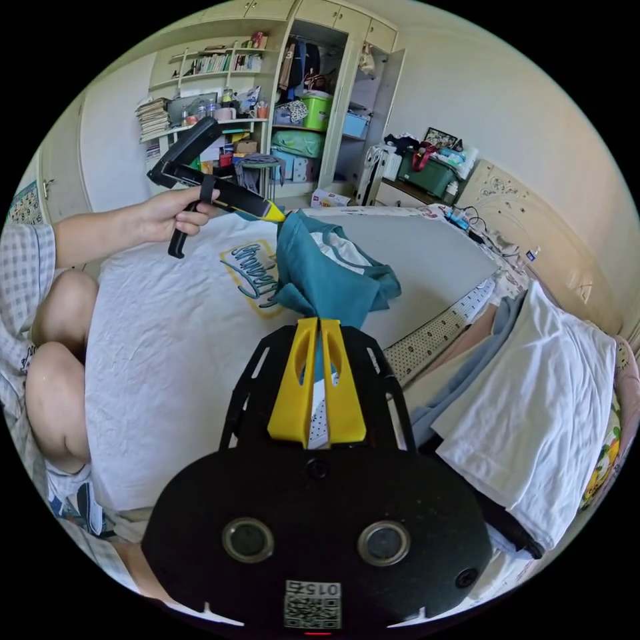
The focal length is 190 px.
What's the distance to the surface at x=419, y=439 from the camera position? 191 mm
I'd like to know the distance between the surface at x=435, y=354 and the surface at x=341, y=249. 371 mm
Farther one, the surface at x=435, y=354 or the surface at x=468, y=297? the surface at x=468, y=297
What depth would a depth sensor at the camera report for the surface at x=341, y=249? 511 mm
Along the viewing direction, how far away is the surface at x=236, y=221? 521 mm
